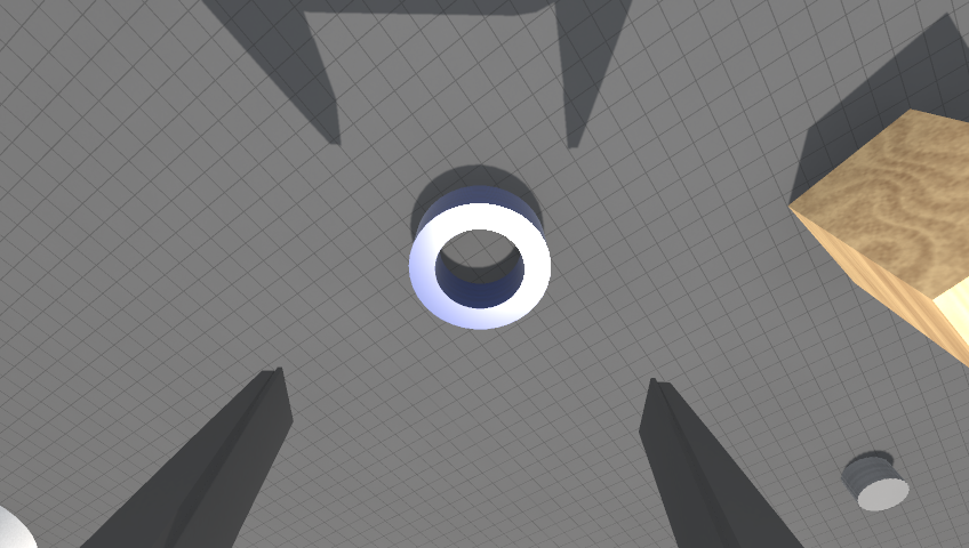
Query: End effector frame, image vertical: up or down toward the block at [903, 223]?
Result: Up.
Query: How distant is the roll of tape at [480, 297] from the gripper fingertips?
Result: 87 millimeters.
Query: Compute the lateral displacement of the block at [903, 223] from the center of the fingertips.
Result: 125 millimeters to the right.
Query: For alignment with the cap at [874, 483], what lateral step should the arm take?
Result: 189 millimeters to the right.
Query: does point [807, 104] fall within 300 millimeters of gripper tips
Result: Yes.
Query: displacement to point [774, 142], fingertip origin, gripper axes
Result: 104 millimeters to the right / 34 millimeters up / 96 millimeters forward.
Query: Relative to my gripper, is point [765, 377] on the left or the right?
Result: Right.
